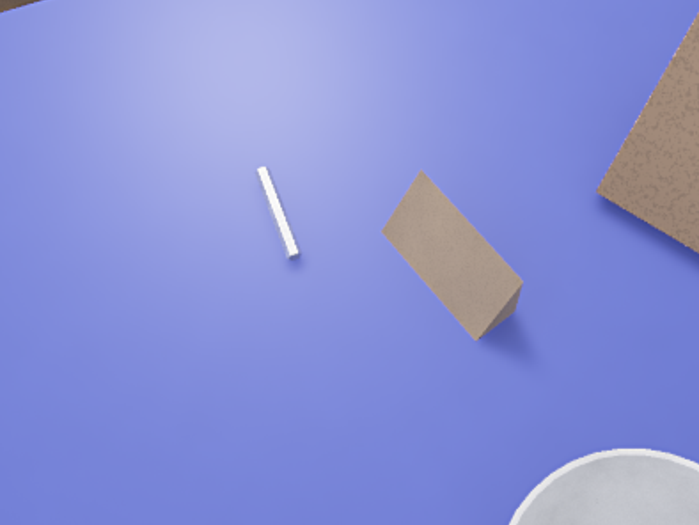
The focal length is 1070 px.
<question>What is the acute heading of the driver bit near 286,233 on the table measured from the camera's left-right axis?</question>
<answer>70 deg</answer>
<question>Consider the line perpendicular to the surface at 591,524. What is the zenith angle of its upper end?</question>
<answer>40 deg</answer>
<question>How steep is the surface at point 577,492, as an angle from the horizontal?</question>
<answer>62 deg</answer>
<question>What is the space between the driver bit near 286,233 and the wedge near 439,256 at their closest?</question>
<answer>5 cm</answer>
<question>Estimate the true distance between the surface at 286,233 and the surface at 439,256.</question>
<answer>9 cm</answer>
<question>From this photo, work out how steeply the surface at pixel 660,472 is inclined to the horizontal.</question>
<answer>73 deg</answer>
